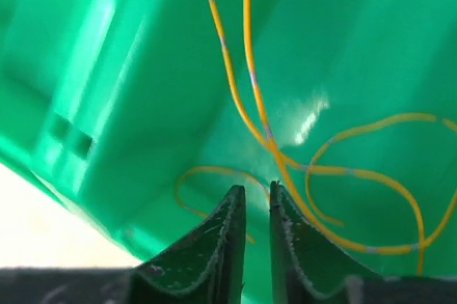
- what sideways move puts the gripper in line with the green tray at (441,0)? Use cm.
- Best guess: 7.2cm to the right.
- Forward gap along the gripper's pointing direction between gripper tips and the green tray? Use cm.
- About 6.2cm.
